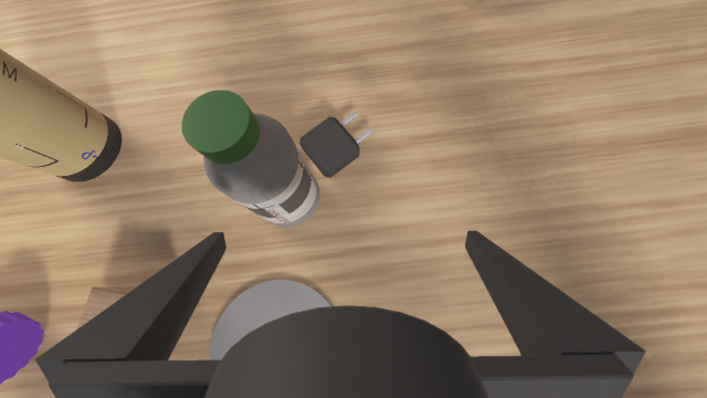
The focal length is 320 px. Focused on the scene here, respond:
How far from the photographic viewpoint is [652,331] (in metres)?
0.207

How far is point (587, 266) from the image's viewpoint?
0.220m

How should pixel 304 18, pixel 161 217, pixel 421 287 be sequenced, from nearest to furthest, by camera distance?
1. pixel 421 287
2. pixel 161 217
3. pixel 304 18

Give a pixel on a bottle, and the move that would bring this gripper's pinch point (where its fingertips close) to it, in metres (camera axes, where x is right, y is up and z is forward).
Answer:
(251, 158), offset (-0.045, 0.035, 0.018)

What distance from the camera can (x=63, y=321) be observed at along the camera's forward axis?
0.780ft

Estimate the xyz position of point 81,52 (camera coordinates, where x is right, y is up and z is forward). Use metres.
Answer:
(-0.260, 0.140, 0.306)

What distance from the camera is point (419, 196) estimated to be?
0.796 feet

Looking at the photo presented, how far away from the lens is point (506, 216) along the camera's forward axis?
0.233m

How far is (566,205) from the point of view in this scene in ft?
0.762

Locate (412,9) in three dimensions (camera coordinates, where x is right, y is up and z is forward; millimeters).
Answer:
(54, 172, 290)

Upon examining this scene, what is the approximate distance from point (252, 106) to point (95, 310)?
0.182 m

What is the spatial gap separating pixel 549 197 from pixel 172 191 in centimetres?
29.1

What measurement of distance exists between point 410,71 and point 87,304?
285mm

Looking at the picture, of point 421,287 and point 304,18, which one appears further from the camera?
point 304,18

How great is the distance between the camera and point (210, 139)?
135 millimetres

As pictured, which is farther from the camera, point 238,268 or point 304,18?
point 304,18

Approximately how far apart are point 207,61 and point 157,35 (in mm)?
62

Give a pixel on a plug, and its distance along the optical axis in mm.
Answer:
(333, 145), 235 mm

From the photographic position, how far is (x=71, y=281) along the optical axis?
0.805 feet
